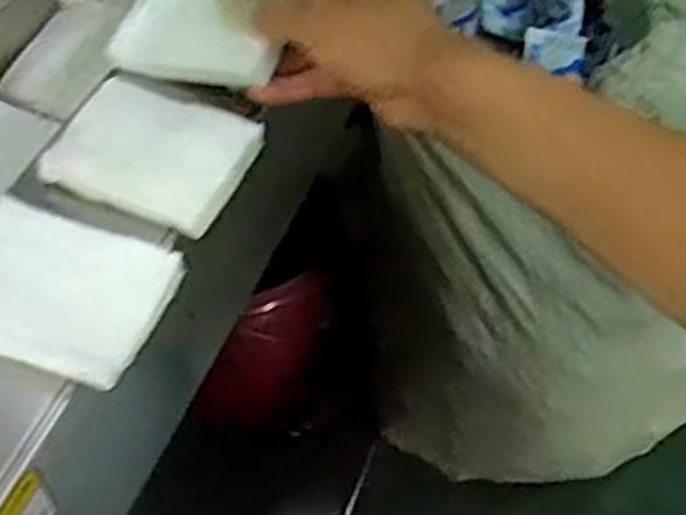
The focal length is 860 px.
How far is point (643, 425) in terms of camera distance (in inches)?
43.74

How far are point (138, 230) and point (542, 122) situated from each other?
0.207 meters

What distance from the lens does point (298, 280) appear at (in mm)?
1228

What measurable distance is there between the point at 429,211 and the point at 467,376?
33.5 centimetres

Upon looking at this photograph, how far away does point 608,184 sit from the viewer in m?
0.392

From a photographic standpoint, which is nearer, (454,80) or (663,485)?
(454,80)

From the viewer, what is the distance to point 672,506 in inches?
50.56

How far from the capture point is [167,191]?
450 mm

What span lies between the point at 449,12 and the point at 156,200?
59.3 centimetres

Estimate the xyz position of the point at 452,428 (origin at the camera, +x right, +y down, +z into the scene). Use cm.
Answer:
(13.8, 21.5, 109.2)

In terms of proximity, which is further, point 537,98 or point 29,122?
point 29,122

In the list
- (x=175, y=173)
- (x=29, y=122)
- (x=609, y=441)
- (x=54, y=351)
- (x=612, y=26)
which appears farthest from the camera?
(x=609, y=441)

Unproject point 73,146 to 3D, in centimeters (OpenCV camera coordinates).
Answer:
(-14.9, -6.1, 47.3)

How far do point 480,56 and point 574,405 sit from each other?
682mm

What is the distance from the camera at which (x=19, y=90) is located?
581 millimetres

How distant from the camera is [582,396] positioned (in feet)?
3.254

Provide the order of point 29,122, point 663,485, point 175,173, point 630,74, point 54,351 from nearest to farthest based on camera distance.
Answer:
point 54,351 < point 175,173 < point 29,122 < point 630,74 < point 663,485

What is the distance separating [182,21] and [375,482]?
3.509 ft

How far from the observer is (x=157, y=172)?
0.457 metres

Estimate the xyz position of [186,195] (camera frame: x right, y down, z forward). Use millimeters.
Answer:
(-81, -32, 447)

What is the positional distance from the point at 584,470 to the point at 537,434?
0.427 ft

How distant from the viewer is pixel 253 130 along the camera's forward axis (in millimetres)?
464

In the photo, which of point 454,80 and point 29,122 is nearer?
point 454,80
